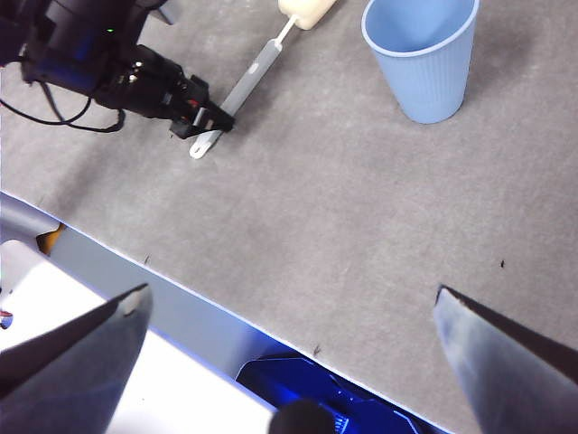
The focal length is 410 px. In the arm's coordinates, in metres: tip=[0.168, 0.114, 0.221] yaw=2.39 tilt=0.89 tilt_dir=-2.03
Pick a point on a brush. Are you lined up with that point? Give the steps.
Brush: pixel (257, 68)
Where the gripper would land, going straight down: (388, 369)
Error right in the image ≈ -0.117 m
Error up in the image ≈ 0.333 m
Image right, in the arm's axes = (cos(yaw), sin(yaw)) = (cos(2.39), sin(2.39)) = (-0.731, 0.683)
Image up, in the arm's axes = (-sin(yaw), cos(yaw)) = (-0.683, -0.731)
Move = error right × image right + error up × image up = -0.117 × (-0.731, 0.683) + 0.333 × (-0.683, -0.731) = (-0.142, -0.323) m
Goal = tip + move = (0.168, 0.114) + (-0.142, -0.323) = (0.026, -0.209) m
Length of the move = √((-0.142)² + (-0.323)²) = 0.353 m
Lined up (within 0.02 m)? 0.353 ≥ 0.02, so no
